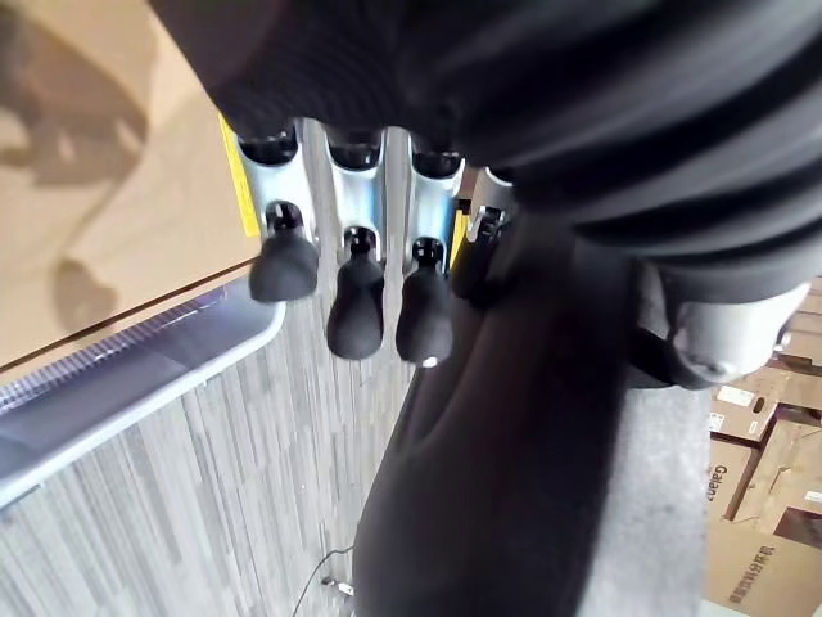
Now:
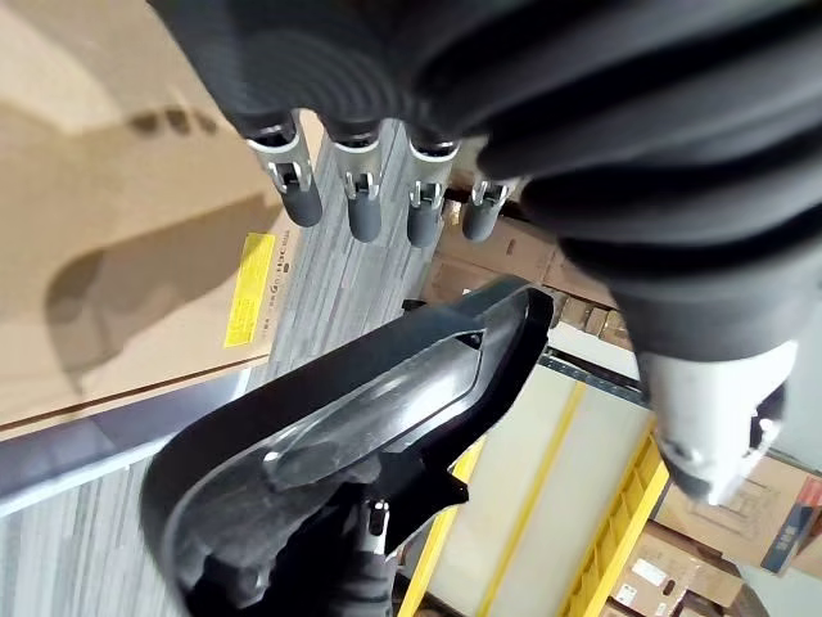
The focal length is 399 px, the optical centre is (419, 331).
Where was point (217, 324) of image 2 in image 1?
[224, 215]
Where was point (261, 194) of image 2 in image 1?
hidden
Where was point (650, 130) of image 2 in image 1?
on the gripper
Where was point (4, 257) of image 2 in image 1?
out of view
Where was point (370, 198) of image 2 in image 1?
moved
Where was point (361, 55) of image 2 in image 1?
on the gripper
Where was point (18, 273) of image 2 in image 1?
out of view
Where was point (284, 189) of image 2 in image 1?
on the gripper
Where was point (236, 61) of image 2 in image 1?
on the gripper
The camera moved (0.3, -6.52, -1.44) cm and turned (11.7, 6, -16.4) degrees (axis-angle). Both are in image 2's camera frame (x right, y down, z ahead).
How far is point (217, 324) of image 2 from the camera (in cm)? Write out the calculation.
In image 1: (224, 215)
Lens distortion: small
With the camera's turn undone = (224, 215) rotated by (-11.7, -6, 16.4) degrees = (212, 239)
Disparity in y = 239 - 324 = -85 px
Pixels from centre = 239 - 331 = -92 px
Depth = (focal length × move down - pixels from centre × move ahead) / disparity = (399 × (-6.52) - (-92) × (-1.44)) / (-85) = (-2601.48 - 132.48) / (-85) = -2733.96 / (-85) = 32.2 cm
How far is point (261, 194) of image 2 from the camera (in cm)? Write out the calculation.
In image 1: hidden, so can't triangulate
Depth by eye ≈ 30.9 cm
